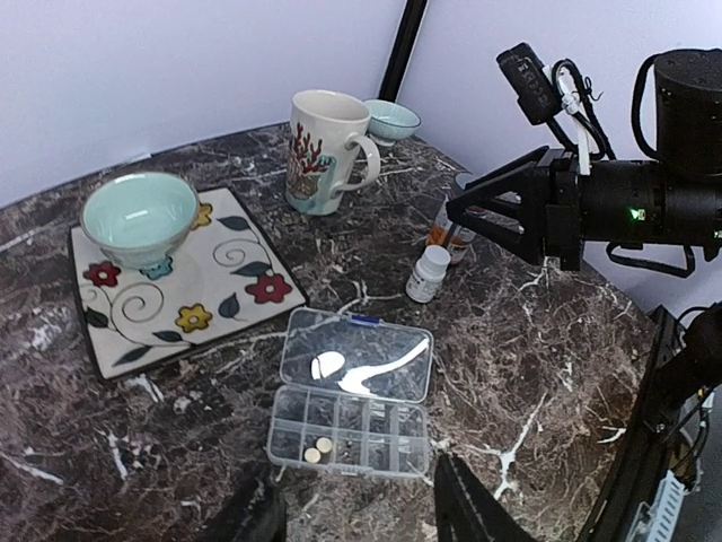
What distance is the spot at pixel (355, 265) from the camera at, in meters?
0.443 meters

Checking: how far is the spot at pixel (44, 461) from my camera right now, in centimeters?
21.2 centimeters

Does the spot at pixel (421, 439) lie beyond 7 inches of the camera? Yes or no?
yes

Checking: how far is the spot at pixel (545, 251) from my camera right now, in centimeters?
23.3 centimeters

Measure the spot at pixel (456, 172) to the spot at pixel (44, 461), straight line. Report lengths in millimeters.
711 millimeters

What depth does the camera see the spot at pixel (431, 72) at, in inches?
29.5 inches

